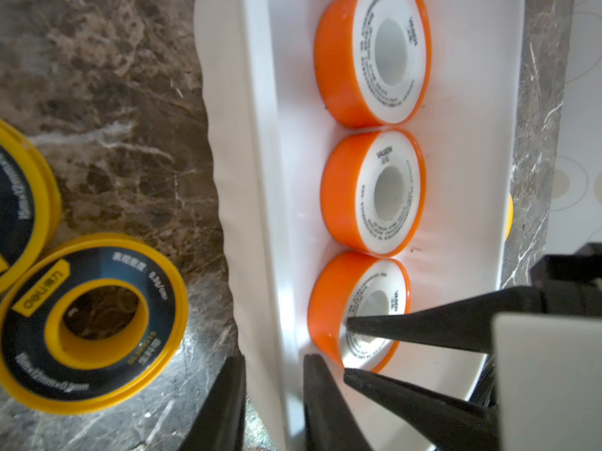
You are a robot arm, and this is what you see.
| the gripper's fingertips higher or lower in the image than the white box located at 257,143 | lower |
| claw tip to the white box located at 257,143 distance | 7.4 cm |
